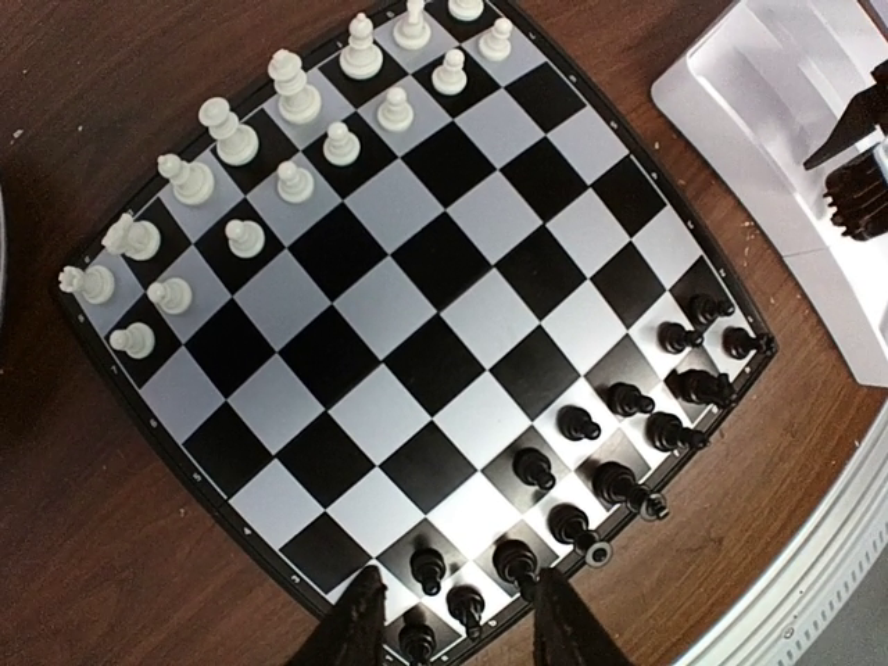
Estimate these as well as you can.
Q: Along the gripper's pointing direction, would the black pawn near column 577, row 426 lie beyond a 5 centimeters advance? (yes/no)
A: Yes.
Q: The board near column 353, row 380: still ahead of the fingertips after they advance 20 centimeters in the direction they face? (yes/no)
A: No.
Q: In the photo, does the board near column 353, row 380 appear to the left of the hand? (yes/no)
A: Yes.
Q: Would you say the black pawn near column 577, row 426 is left or right of the gripper?
A: Going by the photo, right.
